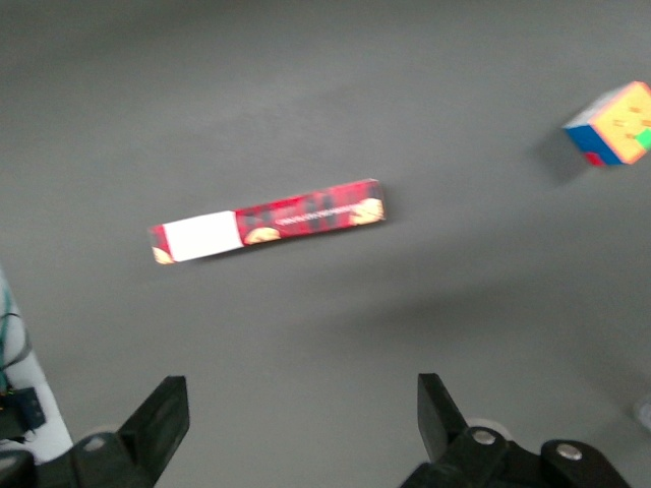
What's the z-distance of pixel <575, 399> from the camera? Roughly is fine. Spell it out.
Nineteen inches.

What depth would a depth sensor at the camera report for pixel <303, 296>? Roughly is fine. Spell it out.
Nineteen inches.

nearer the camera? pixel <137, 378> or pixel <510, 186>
Pixel <510, 186>.

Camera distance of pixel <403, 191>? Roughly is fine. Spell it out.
Eighteen inches.

